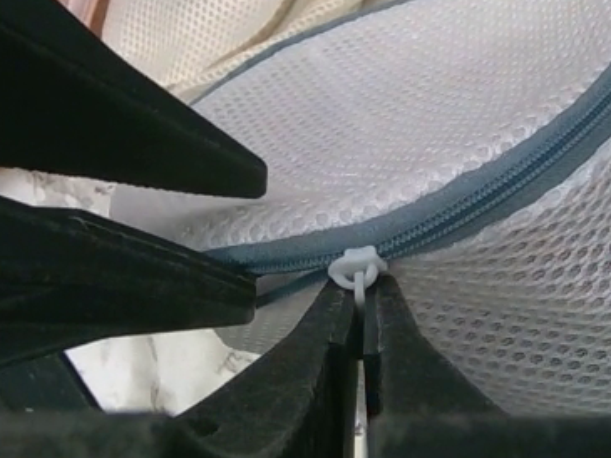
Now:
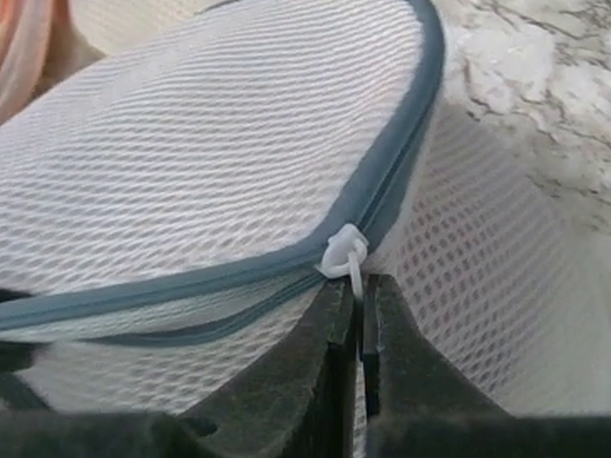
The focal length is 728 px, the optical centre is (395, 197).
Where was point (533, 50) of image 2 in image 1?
hidden
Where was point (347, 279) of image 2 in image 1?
moved
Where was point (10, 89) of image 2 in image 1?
hidden
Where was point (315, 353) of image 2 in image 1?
on the gripper
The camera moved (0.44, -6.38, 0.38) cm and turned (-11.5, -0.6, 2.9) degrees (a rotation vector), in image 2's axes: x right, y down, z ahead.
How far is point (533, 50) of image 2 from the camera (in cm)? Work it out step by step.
Same point in image 1: hidden, so can't triangulate
Depth ≈ 30.5 cm
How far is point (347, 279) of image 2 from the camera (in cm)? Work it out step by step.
Same point in image 1: it moved, so can't triangulate
Depth ≈ 13.6 cm
